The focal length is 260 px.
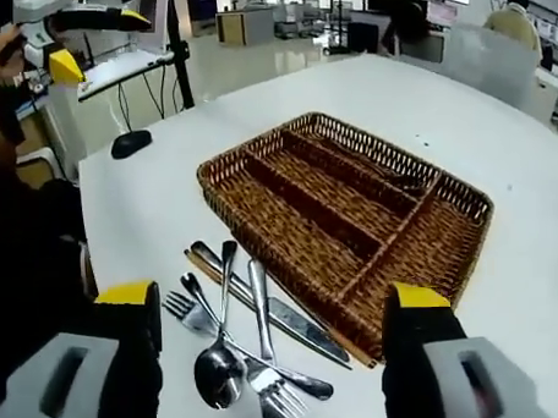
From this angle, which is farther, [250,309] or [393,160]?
[393,160]

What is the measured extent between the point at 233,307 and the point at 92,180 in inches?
15.89

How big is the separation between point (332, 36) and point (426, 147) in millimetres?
5014

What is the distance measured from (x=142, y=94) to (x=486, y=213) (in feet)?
12.49

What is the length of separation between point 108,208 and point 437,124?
715 millimetres

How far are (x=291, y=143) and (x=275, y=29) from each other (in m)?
5.56

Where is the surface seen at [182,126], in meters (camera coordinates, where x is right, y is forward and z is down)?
(-0.224, 0.549, -0.188)

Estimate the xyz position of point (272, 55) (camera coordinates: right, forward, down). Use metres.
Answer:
(-0.099, 3.844, -2.605)

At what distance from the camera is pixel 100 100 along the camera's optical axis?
10.026 ft

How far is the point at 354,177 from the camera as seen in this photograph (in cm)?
35.7

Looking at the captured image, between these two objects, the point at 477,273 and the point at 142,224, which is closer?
the point at 477,273

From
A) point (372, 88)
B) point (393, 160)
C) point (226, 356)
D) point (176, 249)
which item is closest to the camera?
point (226, 356)

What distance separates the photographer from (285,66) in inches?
131.91

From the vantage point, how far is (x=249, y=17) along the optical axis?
3940mm

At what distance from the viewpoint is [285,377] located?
0.21 metres

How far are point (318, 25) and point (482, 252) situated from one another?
19.434 feet

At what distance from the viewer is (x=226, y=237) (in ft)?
1.08

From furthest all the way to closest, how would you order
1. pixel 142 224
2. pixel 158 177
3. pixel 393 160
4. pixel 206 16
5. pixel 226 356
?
pixel 206 16 > pixel 158 177 > pixel 393 160 > pixel 142 224 > pixel 226 356

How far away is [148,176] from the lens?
0.43 metres

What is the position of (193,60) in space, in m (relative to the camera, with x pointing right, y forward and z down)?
(-1.600, 4.056, -2.744)

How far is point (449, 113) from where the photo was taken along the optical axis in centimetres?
55.0

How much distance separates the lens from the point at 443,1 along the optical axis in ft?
5.61
